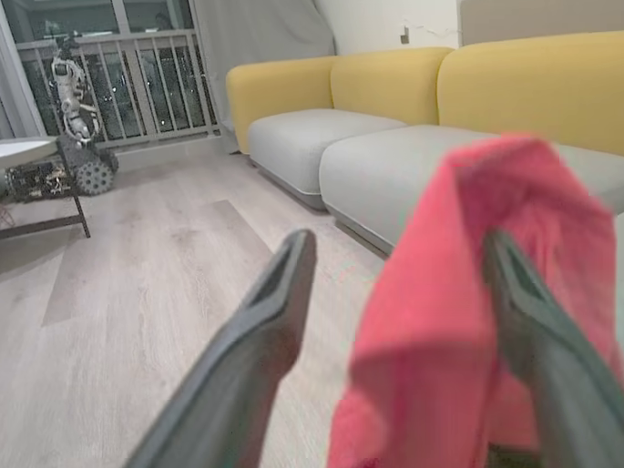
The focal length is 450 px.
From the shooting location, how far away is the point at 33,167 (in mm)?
3174

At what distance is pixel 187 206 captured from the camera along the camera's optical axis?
2585 mm

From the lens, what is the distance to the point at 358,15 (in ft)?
10.260

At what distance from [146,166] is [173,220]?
1642 millimetres

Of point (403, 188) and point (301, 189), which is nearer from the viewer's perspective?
point (403, 188)

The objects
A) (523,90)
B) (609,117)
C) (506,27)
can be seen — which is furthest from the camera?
(506,27)

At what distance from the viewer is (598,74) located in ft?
3.747

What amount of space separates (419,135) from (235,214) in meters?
1.071

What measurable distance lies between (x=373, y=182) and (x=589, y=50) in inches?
31.32

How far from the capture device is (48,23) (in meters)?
3.646

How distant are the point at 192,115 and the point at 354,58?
1815mm

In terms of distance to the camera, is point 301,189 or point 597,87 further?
point 301,189

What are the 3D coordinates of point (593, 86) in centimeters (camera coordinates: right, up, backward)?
(84.2, 44.4, -117.1)

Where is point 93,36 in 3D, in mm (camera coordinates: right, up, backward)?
(-1675, 1534, -3672)

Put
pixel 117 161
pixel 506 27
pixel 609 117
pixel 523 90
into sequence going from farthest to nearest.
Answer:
pixel 117 161 → pixel 506 27 → pixel 523 90 → pixel 609 117

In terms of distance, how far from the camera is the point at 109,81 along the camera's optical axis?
379.7cm

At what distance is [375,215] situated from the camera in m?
1.475

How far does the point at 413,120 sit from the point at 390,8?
1042 millimetres

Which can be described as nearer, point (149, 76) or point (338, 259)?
point (338, 259)

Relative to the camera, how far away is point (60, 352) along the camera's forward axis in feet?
4.626

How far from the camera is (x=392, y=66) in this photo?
2.253m

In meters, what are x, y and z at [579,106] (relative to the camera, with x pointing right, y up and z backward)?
(0.833, 0.401, -1.234)

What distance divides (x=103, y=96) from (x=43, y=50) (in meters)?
0.485
